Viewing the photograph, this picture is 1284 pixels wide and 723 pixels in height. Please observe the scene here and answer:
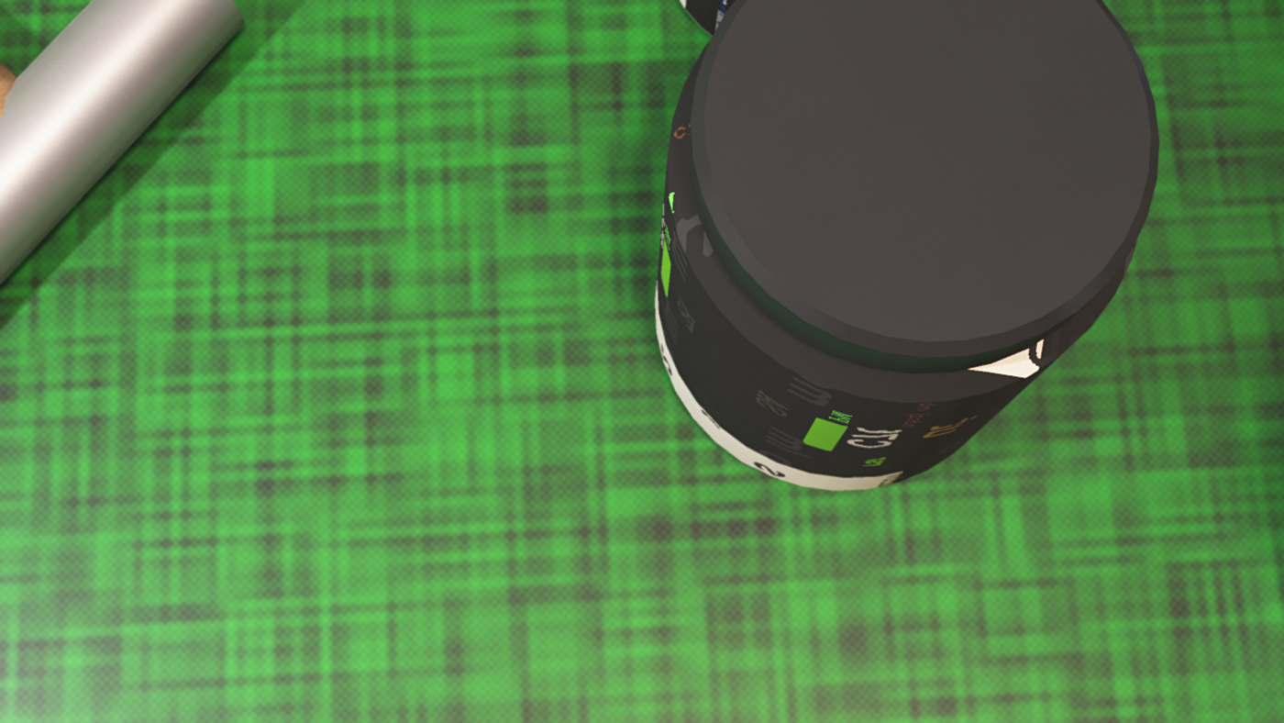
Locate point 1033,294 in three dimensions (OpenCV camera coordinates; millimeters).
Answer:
(60, -10, 255)

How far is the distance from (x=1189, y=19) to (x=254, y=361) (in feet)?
0.761

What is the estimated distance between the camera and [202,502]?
36.1 centimetres

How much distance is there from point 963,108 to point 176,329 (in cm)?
19.2

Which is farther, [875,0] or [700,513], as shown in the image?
[700,513]

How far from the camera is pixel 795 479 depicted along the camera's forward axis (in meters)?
0.353

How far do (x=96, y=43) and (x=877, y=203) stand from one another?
18.9 cm

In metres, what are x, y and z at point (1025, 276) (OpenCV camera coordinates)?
(0.059, -0.013, 0.255)

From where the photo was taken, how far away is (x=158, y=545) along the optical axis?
359 mm

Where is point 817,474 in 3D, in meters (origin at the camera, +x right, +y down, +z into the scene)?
(0.036, 0.023, 0.342)

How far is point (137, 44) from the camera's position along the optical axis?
0.359m

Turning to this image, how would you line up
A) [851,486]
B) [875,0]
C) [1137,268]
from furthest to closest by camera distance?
[1137,268] > [851,486] > [875,0]

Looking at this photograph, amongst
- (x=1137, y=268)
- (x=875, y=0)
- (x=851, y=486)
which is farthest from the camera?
(x=1137, y=268)

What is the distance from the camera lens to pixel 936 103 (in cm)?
26.2

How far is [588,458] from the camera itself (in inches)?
14.36

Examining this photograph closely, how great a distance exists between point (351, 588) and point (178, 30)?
0.419ft

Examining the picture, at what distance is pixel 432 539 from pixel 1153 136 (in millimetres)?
177

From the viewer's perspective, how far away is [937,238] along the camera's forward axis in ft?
0.841

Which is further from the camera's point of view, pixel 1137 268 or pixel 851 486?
pixel 1137 268

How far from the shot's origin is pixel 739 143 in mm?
260

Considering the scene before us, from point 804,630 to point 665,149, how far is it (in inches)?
4.49

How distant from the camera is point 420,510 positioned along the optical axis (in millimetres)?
361
